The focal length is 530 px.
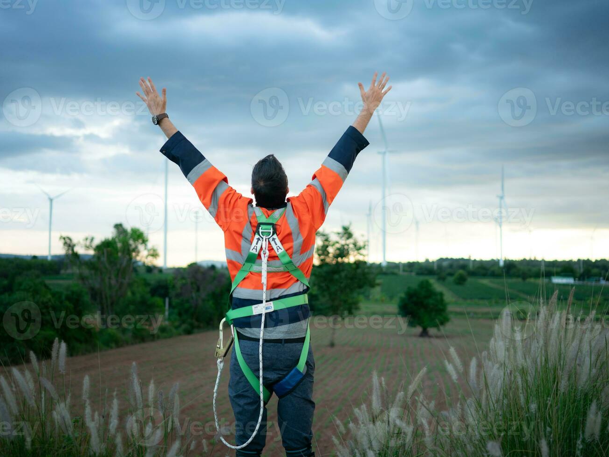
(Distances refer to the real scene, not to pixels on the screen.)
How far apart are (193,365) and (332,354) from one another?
256 inches

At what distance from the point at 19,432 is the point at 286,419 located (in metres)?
1.85

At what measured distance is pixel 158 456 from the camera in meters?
3.51

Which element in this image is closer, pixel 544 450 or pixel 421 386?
pixel 544 450

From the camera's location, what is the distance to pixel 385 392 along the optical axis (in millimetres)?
3595

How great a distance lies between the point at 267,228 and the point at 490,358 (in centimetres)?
210

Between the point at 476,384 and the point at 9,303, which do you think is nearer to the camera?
the point at 476,384

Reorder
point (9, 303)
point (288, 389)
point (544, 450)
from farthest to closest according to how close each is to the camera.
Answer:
1. point (9, 303)
2. point (288, 389)
3. point (544, 450)

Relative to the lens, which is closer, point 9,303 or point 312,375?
point 312,375

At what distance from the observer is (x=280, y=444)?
8006 millimetres

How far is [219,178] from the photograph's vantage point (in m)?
3.51

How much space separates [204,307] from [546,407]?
91.9ft

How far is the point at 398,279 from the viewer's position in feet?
154

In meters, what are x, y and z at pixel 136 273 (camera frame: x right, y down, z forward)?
(-8.96, 2.40, 28.25)

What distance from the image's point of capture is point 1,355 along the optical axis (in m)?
15.4

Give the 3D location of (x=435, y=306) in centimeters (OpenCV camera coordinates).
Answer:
(669, 399, 2714)

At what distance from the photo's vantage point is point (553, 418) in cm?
304

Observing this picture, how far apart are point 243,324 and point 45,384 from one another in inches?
55.0

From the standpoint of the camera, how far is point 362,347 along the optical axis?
24263 mm

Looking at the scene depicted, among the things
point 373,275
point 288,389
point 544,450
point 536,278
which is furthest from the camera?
point 373,275

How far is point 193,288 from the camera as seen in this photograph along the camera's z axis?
30.2 meters

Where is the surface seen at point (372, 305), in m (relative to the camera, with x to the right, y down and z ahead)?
(5.18, 5.88, 40.43)

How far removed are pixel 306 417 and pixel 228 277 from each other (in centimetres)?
2884
